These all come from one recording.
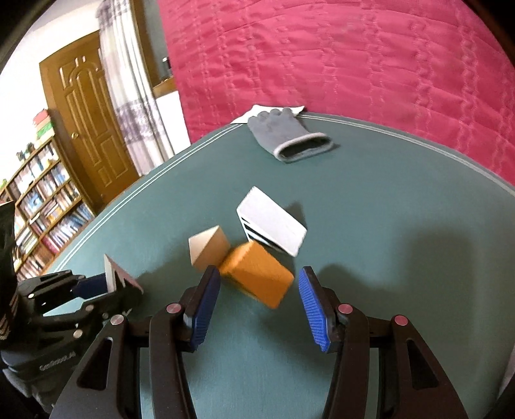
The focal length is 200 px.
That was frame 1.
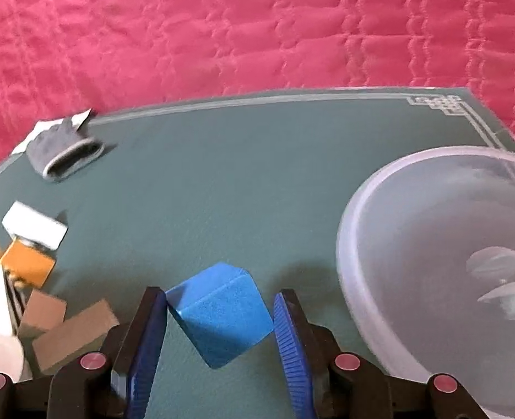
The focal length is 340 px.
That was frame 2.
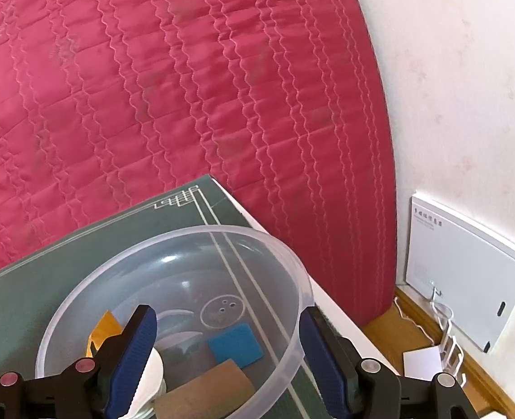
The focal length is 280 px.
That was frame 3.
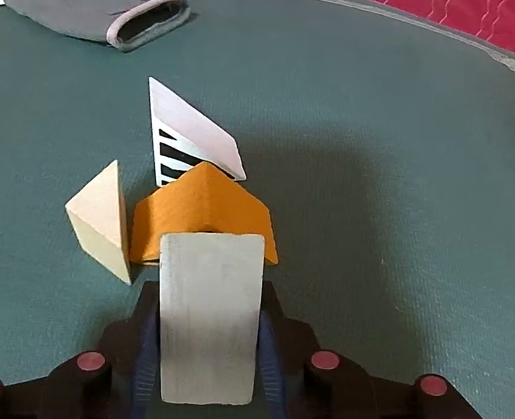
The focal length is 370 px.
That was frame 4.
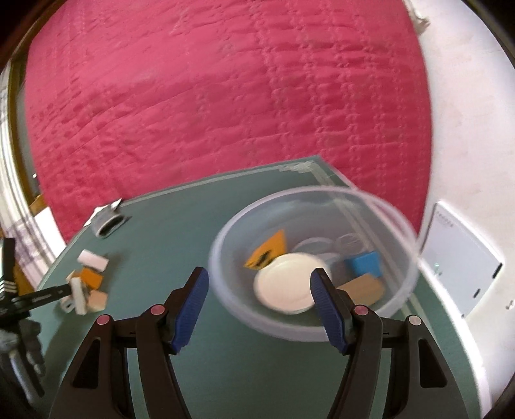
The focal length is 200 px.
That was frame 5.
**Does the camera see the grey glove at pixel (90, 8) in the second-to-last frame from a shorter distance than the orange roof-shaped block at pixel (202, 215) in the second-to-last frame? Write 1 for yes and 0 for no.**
0

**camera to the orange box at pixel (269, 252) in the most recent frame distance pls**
20.3 cm.

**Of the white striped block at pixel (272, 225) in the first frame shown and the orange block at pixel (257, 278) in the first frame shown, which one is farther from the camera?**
The white striped block.

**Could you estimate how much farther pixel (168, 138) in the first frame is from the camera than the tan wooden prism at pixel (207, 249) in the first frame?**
154.4 cm.

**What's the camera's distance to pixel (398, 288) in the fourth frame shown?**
15.1 cm.

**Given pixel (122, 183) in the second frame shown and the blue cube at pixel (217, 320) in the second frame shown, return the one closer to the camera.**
The blue cube at pixel (217, 320) in the second frame shown.

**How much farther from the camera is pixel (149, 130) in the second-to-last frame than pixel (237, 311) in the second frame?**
7.2 cm.

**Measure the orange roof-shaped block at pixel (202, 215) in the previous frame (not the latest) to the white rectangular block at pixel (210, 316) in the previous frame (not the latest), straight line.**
3.6 cm.

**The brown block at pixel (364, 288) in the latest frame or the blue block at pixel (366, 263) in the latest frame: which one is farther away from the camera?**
The blue block.

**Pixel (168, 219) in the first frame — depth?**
22.1 cm.

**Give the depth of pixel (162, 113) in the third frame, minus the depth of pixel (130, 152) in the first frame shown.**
-136.9 cm.

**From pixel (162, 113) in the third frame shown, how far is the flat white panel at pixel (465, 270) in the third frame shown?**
79.5 cm.

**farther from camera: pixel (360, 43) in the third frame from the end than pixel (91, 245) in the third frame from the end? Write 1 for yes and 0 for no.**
1

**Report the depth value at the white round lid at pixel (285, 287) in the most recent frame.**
16.8 cm.

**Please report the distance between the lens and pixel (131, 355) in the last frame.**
14.0 cm.

